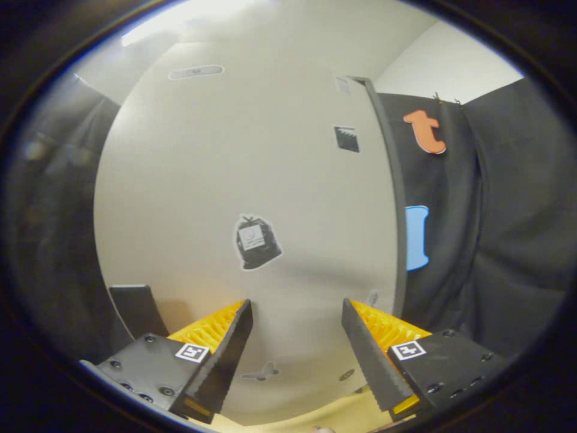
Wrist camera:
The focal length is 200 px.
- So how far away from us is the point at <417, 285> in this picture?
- roughly 68.7 centimetres
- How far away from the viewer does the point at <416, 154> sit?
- roughly 67.4 centimetres
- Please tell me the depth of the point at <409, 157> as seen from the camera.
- roughly 68.5 centimetres
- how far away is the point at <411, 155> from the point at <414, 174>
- roughly 9.6 centimetres
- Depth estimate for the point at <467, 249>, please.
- roughly 61.9 centimetres
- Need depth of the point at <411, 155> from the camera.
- roughly 68.1 centimetres
